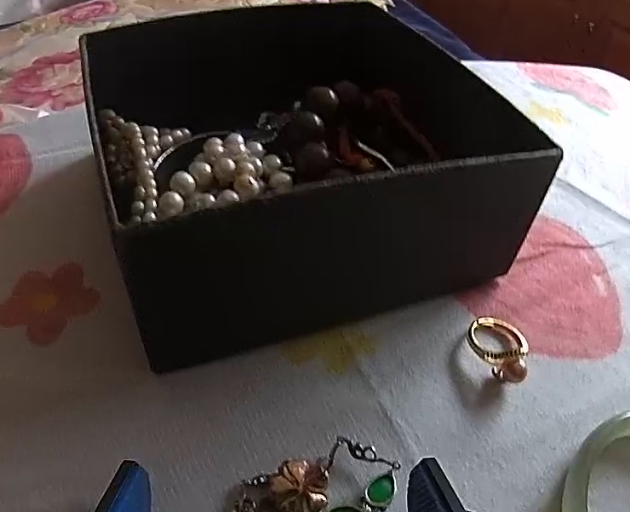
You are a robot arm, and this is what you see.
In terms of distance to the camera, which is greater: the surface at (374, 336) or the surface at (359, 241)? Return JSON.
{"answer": "surface at (374, 336)"}
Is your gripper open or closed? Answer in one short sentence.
My gripper is open.
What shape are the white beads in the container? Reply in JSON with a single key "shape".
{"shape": "round"}
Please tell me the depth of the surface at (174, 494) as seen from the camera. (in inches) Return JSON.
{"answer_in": 5}
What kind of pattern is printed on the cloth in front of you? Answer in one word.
Floral
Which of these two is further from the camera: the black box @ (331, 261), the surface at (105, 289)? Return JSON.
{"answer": "surface at (105, 289)"}
